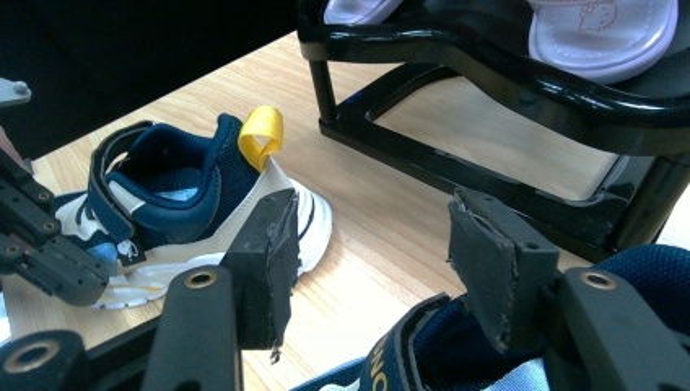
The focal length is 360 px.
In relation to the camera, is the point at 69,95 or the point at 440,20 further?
the point at 69,95

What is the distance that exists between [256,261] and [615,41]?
0.173 m

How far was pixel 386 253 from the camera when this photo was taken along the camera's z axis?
236 millimetres

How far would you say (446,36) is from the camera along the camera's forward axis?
0.201 meters

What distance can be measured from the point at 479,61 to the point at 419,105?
0.172 metres

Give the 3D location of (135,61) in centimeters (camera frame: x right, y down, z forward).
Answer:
(-61.3, -39.4, 103.4)

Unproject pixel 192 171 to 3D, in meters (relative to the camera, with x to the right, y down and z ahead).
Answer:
(-0.095, -0.014, 0.222)

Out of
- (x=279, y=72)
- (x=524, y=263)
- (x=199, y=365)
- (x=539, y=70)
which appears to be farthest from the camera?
(x=279, y=72)

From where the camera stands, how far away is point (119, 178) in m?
0.199

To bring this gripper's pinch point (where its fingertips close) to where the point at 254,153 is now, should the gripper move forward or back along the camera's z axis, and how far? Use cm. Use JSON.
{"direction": "forward", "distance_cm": 8.3}

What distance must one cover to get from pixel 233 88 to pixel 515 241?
446 millimetres

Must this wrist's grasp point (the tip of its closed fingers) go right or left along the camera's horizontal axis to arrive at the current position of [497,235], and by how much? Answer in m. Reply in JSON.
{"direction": "right", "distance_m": 0.025}

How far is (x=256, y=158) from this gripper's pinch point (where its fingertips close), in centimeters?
10.6

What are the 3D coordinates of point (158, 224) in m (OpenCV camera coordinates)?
(-0.103, 0.016, 0.196)

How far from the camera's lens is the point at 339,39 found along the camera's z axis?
0.237 meters

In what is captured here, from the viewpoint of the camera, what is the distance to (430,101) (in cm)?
35.6

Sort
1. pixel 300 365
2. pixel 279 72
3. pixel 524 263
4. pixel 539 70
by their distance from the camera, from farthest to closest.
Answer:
1. pixel 279 72
2. pixel 300 365
3. pixel 539 70
4. pixel 524 263

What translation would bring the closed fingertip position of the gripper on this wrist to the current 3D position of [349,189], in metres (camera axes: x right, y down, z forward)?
(-0.005, -0.011, 0.174)

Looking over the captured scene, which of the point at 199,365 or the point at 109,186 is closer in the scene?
the point at 199,365

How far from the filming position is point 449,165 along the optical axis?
27.0 cm

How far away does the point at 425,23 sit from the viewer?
0.212m

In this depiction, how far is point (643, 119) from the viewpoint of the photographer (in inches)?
5.45

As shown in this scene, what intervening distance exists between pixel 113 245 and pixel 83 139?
301 mm

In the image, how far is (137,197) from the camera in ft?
0.641

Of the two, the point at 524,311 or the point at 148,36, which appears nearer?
the point at 524,311

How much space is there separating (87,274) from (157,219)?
2.03 inches
